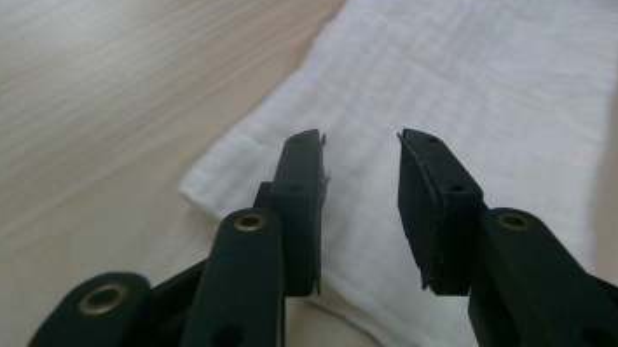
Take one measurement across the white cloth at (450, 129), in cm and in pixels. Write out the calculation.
True size ≈ 15.9 cm
Endpoints: (334, 21), (591, 259)
Size in pixels = √((591 − 334)² + (259 − 21)²) = 350 px
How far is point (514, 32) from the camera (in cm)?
22.4
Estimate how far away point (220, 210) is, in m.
0.13
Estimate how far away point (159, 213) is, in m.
0.13
